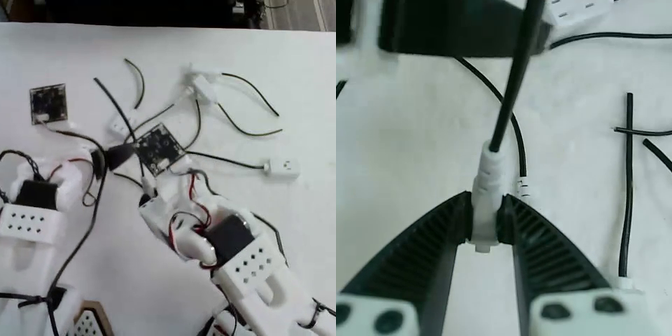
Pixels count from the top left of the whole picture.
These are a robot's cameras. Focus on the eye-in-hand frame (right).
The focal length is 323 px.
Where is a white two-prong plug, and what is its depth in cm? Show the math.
Location: (485, 206)
Edges: (472, 194), (502, 198)
Size in pixels = √((502 - 472)² + (198 - 194)²) = 30 px
Physical size ≈ 1.2 cm
Depth = focal length · physical size / size in pixels = 323 · 1.2 / 30 = 12.9 cm
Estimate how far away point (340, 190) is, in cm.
23.1
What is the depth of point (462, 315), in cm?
21.5
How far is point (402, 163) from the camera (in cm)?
23.5
